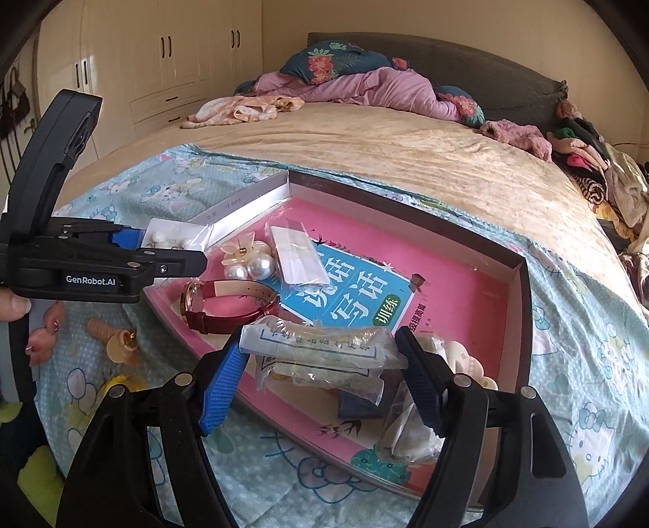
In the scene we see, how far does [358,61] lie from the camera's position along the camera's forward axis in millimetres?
1018

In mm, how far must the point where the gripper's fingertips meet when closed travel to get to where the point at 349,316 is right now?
59

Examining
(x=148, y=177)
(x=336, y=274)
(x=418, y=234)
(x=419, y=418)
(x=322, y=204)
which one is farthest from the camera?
(x=148, y=177)

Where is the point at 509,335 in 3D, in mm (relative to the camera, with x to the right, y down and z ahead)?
(155, 57, 158)

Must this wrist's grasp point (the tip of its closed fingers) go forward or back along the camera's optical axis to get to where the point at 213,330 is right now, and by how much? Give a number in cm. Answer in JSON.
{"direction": "forward", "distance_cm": 2.3}

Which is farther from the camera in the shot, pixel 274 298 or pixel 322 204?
pixel 322 204

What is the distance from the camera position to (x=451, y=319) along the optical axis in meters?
0.18

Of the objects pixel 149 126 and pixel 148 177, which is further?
pixel 149 126

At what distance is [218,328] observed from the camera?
15.2 centimetres

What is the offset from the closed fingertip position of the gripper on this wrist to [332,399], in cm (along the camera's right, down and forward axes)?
(0.5, 4.5, 0.9)

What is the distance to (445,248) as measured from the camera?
236mm

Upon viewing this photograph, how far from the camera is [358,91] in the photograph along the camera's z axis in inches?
44.24

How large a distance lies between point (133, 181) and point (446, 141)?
86.8cm

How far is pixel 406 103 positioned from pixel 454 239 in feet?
3.98

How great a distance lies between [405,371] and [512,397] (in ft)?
0.15

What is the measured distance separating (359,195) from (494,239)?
0.613 ft

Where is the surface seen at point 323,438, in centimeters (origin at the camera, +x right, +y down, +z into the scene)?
(0.0, 10.0, 12.0)

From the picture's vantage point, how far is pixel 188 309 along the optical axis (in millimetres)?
150

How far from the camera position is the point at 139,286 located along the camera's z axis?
0.317ft

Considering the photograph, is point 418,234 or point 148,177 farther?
point 148,177

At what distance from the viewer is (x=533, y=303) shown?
19.3 centimetres

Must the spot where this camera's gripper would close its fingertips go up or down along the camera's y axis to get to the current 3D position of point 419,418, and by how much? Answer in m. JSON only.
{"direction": "down", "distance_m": 0.030}

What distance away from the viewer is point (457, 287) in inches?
8.20

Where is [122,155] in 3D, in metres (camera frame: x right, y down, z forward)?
(-0.763, -0.423, 0.645)

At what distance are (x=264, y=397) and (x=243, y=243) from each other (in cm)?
12.3

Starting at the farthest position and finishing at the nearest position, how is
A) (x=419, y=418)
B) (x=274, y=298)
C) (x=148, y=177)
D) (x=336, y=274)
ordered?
1. (x=148, y=177)
2. (x=336, y=274)
3. (x=274, y=298)
4. (x=419, y=418)

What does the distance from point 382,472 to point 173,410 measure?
0.392ft
